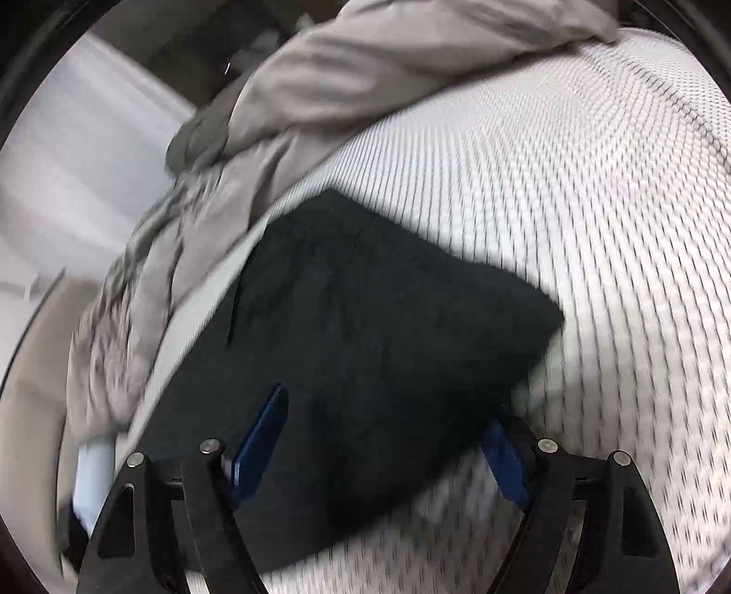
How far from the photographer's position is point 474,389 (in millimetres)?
112

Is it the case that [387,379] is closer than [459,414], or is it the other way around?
[459,414]

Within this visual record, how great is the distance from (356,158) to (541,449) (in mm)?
358

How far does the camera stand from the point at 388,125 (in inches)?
13.23

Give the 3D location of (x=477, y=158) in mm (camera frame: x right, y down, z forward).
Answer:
(87, -111, 197)

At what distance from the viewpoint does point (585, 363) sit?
0.089 m

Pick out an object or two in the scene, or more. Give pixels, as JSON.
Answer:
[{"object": "pants", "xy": [364, 330]}]

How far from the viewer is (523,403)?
0.100 metres

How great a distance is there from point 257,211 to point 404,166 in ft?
1.008

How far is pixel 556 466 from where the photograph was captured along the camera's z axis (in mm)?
55

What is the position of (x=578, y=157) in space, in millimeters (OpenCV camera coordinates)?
(140, -96, 136)

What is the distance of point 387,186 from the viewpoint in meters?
0.251

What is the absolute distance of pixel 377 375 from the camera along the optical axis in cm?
14.0

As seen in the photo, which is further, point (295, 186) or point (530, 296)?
point (295, 186)

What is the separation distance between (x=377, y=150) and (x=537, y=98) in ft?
0.630

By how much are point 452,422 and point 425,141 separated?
0.845 ft

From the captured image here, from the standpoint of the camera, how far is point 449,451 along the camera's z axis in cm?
10.9

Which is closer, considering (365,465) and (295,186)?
(365,465)
